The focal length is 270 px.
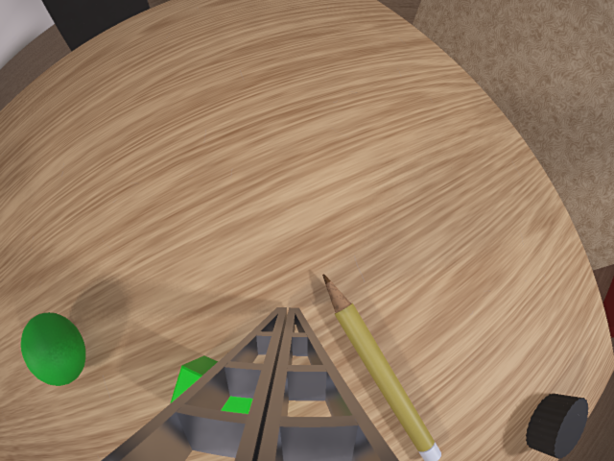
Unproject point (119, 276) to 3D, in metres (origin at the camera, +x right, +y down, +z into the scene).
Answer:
(-0.110, 0.027, 0.129)

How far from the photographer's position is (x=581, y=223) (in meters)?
0.319

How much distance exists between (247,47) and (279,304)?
8.28 inches

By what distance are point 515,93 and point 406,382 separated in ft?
1.779

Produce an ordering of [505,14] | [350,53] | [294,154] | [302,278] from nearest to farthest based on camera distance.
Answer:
[302,278], [294,154], [350,53], [505,14]

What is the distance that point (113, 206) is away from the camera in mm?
141

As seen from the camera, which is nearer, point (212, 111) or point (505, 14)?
point (212, 111)

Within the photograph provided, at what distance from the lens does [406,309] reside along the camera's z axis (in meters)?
0.133

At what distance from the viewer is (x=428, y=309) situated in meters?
0.134

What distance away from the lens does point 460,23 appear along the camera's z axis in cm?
37.0

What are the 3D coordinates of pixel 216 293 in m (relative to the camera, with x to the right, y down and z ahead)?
(-0.047, 0.033, 0.130)

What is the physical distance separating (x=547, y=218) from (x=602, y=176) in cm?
33.1

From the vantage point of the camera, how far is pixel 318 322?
12.9cm

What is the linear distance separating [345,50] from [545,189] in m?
0.217

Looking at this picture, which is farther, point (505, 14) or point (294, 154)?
point (505, 14)

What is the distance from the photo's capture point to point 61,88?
17.8 centimetres

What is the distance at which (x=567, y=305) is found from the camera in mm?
137
